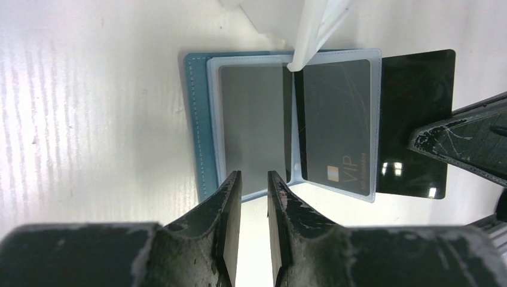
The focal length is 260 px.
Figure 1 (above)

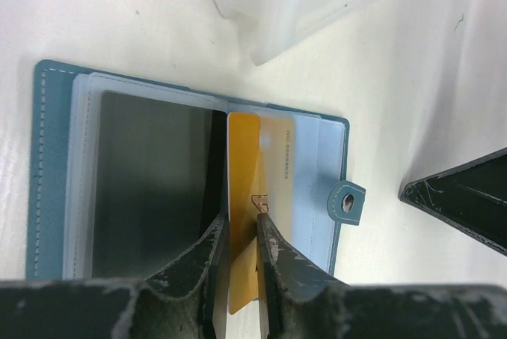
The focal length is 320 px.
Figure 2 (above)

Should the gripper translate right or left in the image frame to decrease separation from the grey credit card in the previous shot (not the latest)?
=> right
